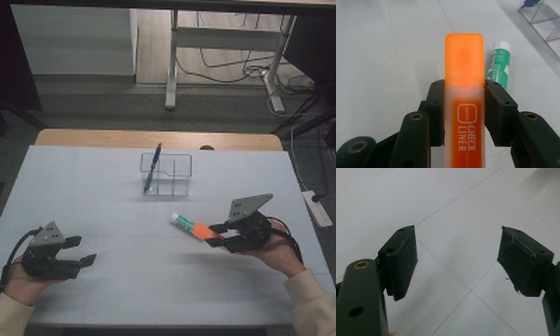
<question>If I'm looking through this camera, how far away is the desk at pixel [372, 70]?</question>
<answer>about 20.9 cm</answer>
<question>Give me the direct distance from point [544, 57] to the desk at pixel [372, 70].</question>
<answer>about 24.2 cm</answer>
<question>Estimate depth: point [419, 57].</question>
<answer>about 21.8 cm</answer>
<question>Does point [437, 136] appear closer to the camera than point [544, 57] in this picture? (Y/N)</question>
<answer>Y</answer>
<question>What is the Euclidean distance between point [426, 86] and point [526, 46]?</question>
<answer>about 15.8 cm</answer>
